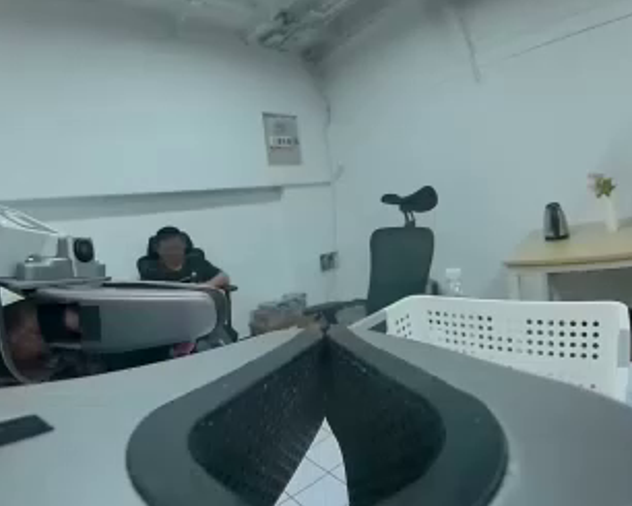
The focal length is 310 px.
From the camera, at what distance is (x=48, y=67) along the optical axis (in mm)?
1652

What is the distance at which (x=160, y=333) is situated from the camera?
0.17 m

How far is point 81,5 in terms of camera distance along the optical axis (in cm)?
168.8

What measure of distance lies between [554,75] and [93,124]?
3.48m

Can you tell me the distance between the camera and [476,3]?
188.6 centimetres

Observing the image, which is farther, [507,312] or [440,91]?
[440,91]

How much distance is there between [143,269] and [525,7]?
11.586ft

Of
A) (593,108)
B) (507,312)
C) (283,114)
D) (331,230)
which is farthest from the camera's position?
(331,230)

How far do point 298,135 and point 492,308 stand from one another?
119.22 inches

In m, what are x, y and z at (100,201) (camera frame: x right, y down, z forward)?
(-1.637, -0.321, 2.100)

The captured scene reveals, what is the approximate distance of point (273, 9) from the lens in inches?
90.25

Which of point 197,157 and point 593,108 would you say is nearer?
point 593,108

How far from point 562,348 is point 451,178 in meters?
2.40

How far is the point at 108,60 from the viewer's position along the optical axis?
1.93 meters

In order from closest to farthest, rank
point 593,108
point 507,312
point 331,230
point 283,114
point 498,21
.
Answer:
point 507,312
point 593,108
point 498,21
point 283,114
point 331,230

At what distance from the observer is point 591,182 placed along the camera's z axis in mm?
1448

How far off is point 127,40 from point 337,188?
101.43 inches

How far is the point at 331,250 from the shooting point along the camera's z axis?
3521mm

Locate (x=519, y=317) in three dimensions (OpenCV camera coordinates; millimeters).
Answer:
(301, 108, 430)

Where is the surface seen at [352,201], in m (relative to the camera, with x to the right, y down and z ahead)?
(0.393, -0.552, 3.356)

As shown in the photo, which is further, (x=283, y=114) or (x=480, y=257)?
(x=283, y=114)

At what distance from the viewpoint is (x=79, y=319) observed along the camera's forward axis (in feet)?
0.50

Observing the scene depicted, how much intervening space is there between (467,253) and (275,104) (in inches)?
92.26
